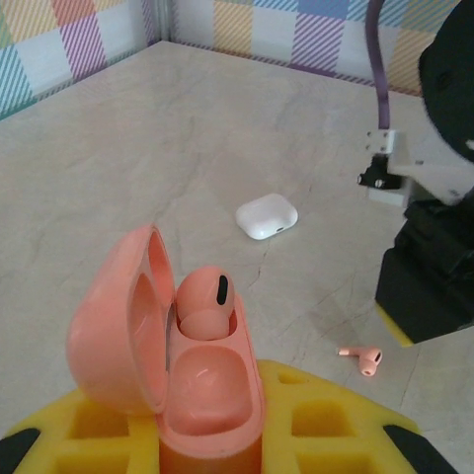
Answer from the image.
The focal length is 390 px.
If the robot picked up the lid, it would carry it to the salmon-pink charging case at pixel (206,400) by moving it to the right in the frame.
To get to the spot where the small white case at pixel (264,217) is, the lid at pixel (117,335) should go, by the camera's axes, 7cm right, 4cm up and 32cm forward.
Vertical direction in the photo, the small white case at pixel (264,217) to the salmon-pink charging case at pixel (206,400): down.
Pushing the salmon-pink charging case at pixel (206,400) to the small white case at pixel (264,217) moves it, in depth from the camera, farther
